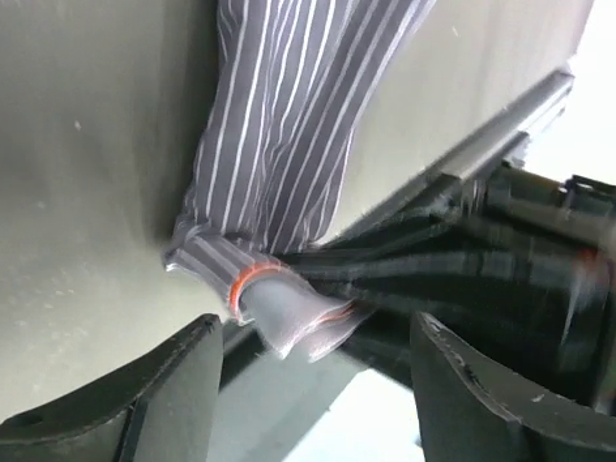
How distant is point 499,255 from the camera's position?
0.466ft

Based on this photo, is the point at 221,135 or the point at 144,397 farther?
the point at 221,135

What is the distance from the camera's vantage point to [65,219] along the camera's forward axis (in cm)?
14.4

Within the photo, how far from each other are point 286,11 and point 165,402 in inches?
4.97

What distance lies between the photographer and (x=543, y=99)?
60.2 cm

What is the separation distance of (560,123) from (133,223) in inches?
29.30

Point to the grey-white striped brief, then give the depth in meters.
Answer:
(291,102), 0.181 meters

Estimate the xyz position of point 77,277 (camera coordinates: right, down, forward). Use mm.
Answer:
(-70, 14, 154)

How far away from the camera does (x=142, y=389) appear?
0.088 meters

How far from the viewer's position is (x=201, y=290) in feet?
0.679

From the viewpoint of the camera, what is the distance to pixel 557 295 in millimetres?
131

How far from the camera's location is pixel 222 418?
257mm

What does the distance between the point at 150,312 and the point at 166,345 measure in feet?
0.255

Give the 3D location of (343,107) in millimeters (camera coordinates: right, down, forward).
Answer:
(13, -44, 187)

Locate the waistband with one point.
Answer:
(265,295)

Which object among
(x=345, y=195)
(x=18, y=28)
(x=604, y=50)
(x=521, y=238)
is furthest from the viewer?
(x=604, y=50)

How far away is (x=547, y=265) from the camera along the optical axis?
13.2 cm

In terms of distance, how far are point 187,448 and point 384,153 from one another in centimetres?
22.8
